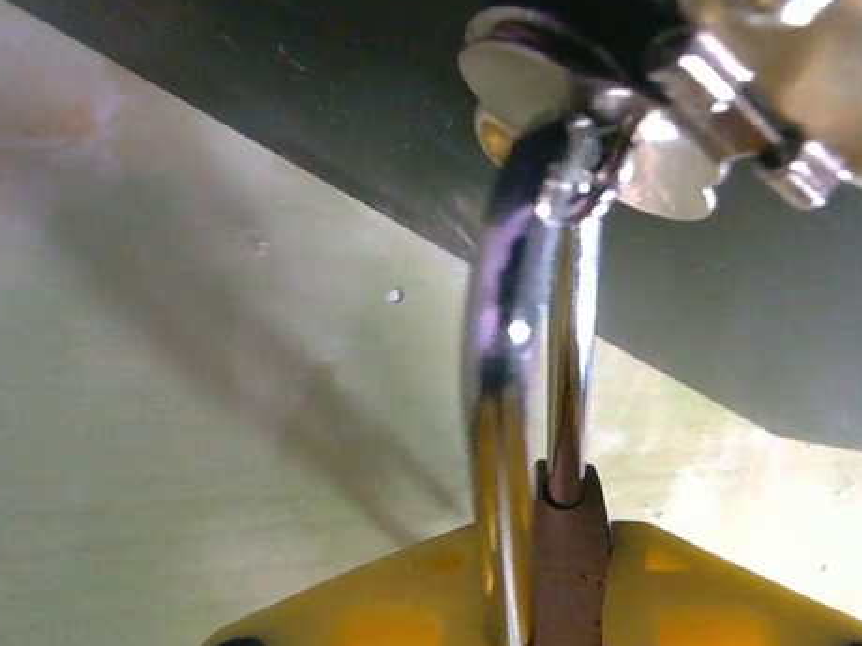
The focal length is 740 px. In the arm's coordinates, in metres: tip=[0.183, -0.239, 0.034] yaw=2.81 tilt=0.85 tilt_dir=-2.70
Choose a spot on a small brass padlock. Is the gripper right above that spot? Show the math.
Small brass padlock: at (578, 581)
Going straight down, the gripper lands at: (455, 487)
Error right in the picture ≈ -0.008 m (measured parallel to the ground, though from here the point appears right of the landing spot)
Error up in the picture ≈ -0.003 m
Picture right, in the arm's axes = (cos(yaw), sin(yaw)) = (cos(2.81), sin(2.81)) = (-0.946, 0.326)
Picture up, in the arm's axes = (-sin(yaw), cos(yaw)) = (-0.326, -0.946)
Move = error right · picture right + error up · picture up = -0.008 · (-0.946, 0.326) + (-0.003) · (-0.326, -0.946) = (0.009, 0.000) m
Target = tip + move = (0.183, -0.239) + (0.009, 0.000) = (0.192, -0.239) m
Distance to move = √(0.009² + 0.000²) = 0.009 m
Lined up (within 0.02 m)? 0.009 < 0.02, so yes
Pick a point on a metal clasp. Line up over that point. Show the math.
Metal clasp: at (840, 47)
Going straight down, the gripper lands at: (455, 487)
Error right in the picture ≈ -0.021 m (measured parallel to the ground, though from here the point appears right of the landing spot)
Error up in the picture ≈ 0.042 m
Picture right, in the arm's axes = (cos(yaw), sin(yaw)) = (cos(2.81), sin(2.81)) = (-0.946, 0.326)
Picture up, in the arm's axes = (-sin(yaw), cos(yaw)) = (-0.326, -0.946)
Move = error right · picture right + error up · picture up = -0.021 · (-0.946, 0.326) + 0.042 · (-0.326, -0.946) = (0.006, -0.047) m
Target = tip + move = (0.183, -0.239) + (0.006, -0.047) = (0.189, -0.286) m
Distance to move = √(0.006² + (-0.047)²) = 0.047 m
Lined up before moving (within 0.02 m)? 0.047 ≥ 0.02, so no
